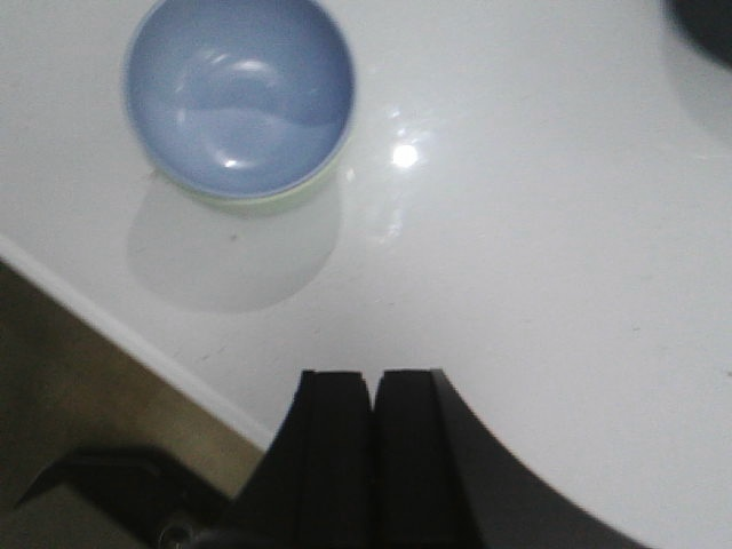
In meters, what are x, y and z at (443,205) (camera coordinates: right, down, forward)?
(0.058, -0.040, 0.401)

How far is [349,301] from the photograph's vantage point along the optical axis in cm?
37.0

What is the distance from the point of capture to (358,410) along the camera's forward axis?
0.101 meters

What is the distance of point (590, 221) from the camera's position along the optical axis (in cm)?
40.1

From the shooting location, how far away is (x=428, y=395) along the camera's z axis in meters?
0.108

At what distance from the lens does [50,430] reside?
3.417 ft

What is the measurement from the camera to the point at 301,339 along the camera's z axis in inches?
14.14

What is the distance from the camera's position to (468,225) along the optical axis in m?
0.396

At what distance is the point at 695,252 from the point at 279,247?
28.8 centimetres

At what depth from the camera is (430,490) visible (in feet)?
0.279

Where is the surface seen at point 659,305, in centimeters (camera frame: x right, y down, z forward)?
(19.8, 3.0, 37.9)

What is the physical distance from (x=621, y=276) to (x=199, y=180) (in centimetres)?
29.0

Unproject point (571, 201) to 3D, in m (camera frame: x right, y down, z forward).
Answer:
(0.150, -0.043, 0.407)

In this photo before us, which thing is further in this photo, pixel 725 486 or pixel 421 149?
pixel 421 149

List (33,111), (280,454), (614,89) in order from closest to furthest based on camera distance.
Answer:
(280,454) < (33,111) < (614,89)

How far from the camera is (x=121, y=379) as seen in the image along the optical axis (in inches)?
42.65

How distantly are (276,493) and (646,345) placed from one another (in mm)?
348

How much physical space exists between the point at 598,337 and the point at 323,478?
1.072 feet

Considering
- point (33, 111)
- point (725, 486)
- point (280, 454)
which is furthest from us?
point (33, 111)

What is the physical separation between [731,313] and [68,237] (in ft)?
1.460

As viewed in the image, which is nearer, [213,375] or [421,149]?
[213,375]

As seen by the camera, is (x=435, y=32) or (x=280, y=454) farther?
(x=435, y=32)

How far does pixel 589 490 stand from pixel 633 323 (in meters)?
0.111
